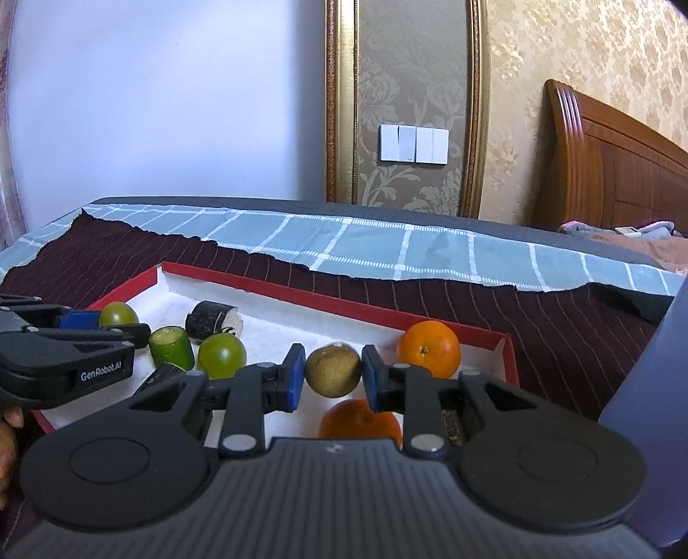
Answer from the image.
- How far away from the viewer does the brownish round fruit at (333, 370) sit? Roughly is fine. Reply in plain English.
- The brownish round fruit at (333, 370) has a depth from the camera of 13 centimeters.
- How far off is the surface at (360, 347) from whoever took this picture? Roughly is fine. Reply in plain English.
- The surface at (360, 347) sits 24 centimeters from the camera.
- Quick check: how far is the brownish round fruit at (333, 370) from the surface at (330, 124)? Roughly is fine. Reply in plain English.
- The vector from the brownish round fruit at (333, 370) to the surface at (330, 124) has a length of 68 centimeters.
